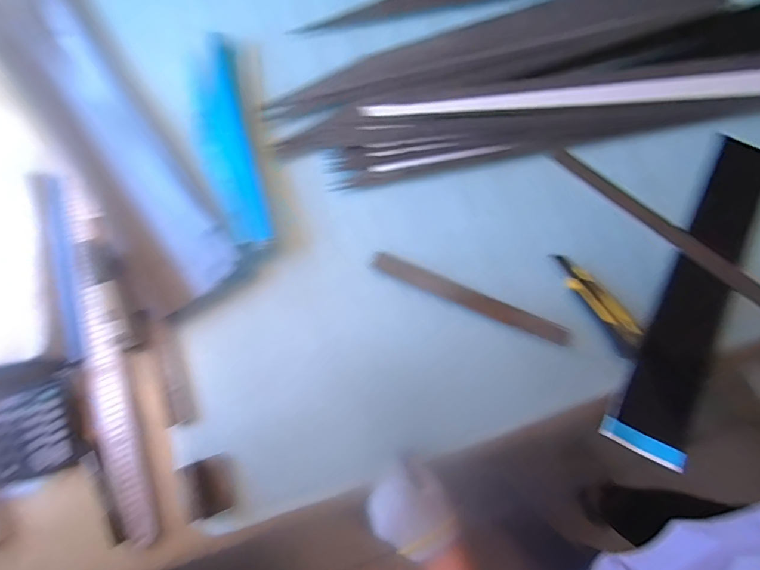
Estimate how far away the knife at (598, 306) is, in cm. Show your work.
Edge pixels: (552, 254), (634, 356)
Physical size across the line of sight ≈ 18.1 cm
Size in the image = √((634 - 552)² + (356 - 254)²) = 131 px
Focal length ≈ 420 px
Depth = focal length × physical size / size in the image = 420 × 18.1 / 131 = 58.0 cm
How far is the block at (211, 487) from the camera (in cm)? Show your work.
Edge pixels: (201, 459), (218, 514)
Physical size across the line of sight ≈ 7.4 cm
Size in the image = √((218 - 201)² + (514 - 459)²) = 58 px
Depth = focal length × physical size / size in the image = 420 × 7.4 / 58 = 53.6 cm
